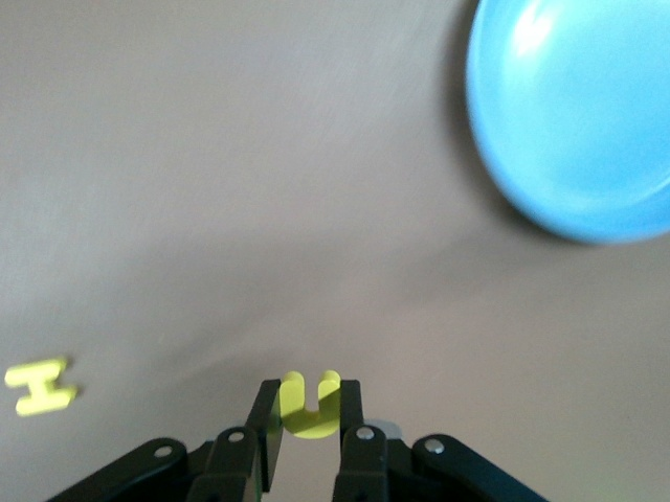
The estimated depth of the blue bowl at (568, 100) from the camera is 241 mm.
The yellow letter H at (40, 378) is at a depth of 246 mm.
